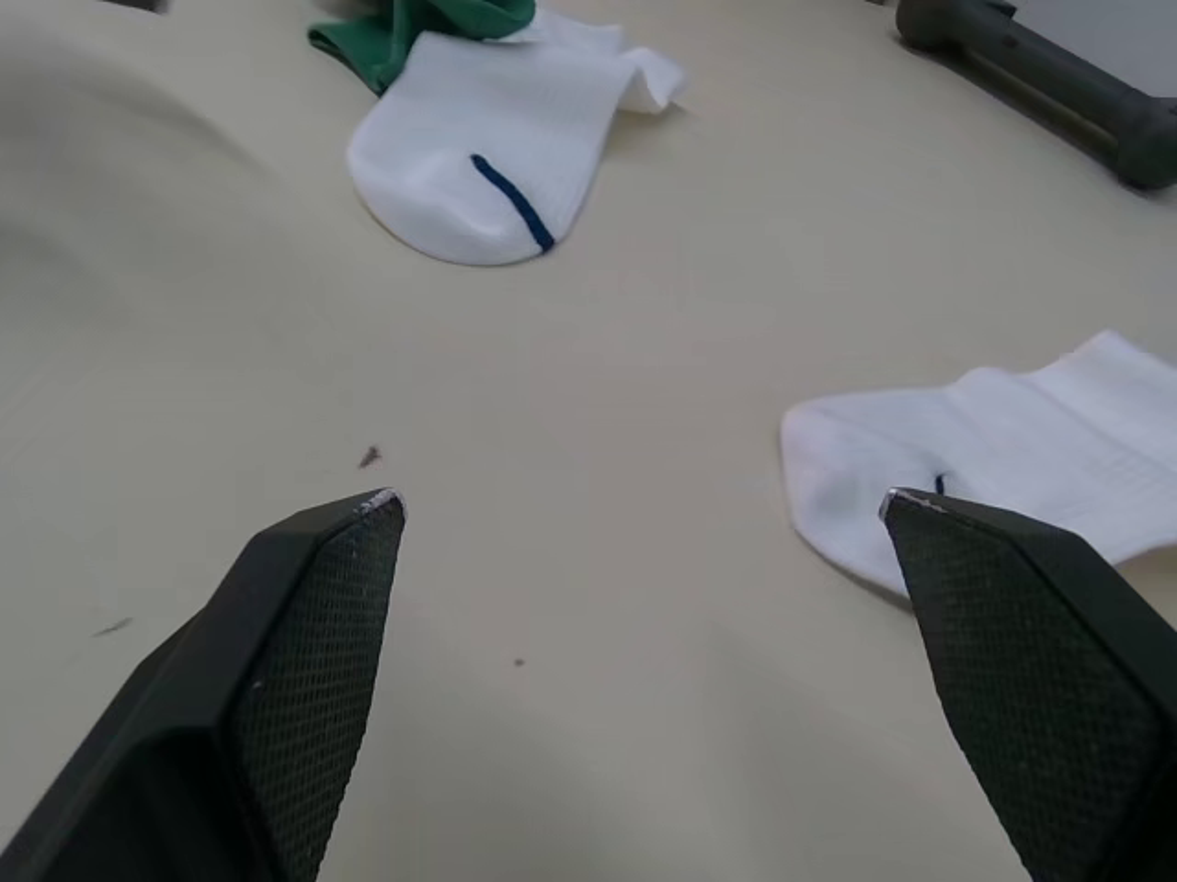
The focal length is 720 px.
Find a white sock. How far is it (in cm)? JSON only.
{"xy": [475, 155], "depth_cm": 24.3}
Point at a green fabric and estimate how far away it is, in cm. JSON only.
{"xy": [374, 45], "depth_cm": 27.7}
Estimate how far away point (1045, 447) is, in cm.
21.6
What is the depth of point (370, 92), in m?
0.26
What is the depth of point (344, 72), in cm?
26.8
